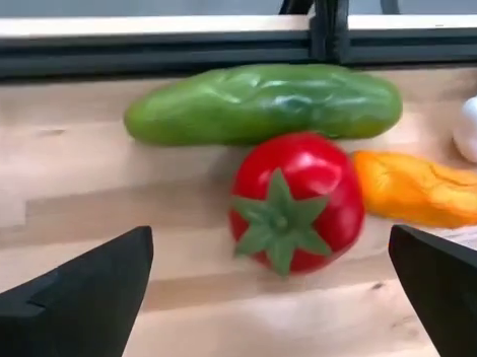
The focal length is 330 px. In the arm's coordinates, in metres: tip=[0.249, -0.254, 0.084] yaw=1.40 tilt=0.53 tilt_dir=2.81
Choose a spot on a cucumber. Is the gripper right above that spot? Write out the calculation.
Cucumber: at (236, 105)
Spot straight below the gripper: (263, 239)
Gap right in the image ≈ -0.011 m
Gap up in the image ≈ 0.069 m
Image right, in the arm's axes = (cos(yaw), sin(yaw)) = (cos(1.40), sin(1.40)) = (0.170, 0.985)
Image up, in the arm's axes = (-sin(yaw), cos(yaw)) = (-0.985, 0.170)
Move = gap right * image right + gap up * image up = -0.011 * (0.170, 0.985) + 0.069 * (-0.985, 0.170) = (-0.070, 0.001) m
New position = tip + move = (0.249, -0.254) + (-0.070, 0.001) = (0.179, -0.253) m
Length of the move = sqrt((-0.070)^2 + 0.001^2) = 0.070 m
Lined up (within 0.02 m)? 0.070 >= 0.02, so no
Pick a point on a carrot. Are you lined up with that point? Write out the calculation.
Carrot: at (428, 194)
Spot straight below the gripper: (263, 239)
Gap right in the image ≈ 0.099 m
Gap up in the image ≈ 0.025 m
Image right, in the arm's axes = (cos(yaw), sin(yaw)) = (cos(1.40), sin(1.40)) = (0.170, 0.985)
Image up, in the arm's axes = (-sin(yaw), cos(yaw)) = (-0.985, 0.170)
Move = gap right * image right + gap up * image up = 0.099 * (0.170, 0.985) + 0.025 * (-0.985, 0.170) = (-0.008, 0.102) m
New position = tip + move = (0.249, -0.254) + (-0.008, 0.102) = (0.241, -0.152) m
Length of the move = sqrt((-0.008)^2 + 0.102^2) = 0.102 m
Lined up (within 0.02 m)? 0.102 >= 0.02, so no
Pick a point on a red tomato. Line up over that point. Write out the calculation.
Red tomato: at (295, 232)
Spot straight below the gripper: (263, 239)
Gap right in the image ≈ 0.014 m
Gap up in the image ≈ 0.002 m
Image right, in the arm's axes = (cos(yaw), sin(yaw)) = (cos(1.40), sin(1.40)) = (0.170, 0.985)
Image up, in the arm's axes = (-sin(yaw), cos(yaw)) = (-0.985, 0.170)
Move = gap right * image right + gap up * image up = 0.014 * (0.170, 0.985) + 0.002 * (-0.985, 0.170) = (0.000, 0.014) m
New position = tip + move = (0.249, -0.254) + (0.000, 0.014) = (0.249, -0.240) m
Length of the move = sqrt(0.000^2 + 0.014^2) = 0.014 m
Lined up already (within 0.02 m)? 0.014 < 0.02, so yes
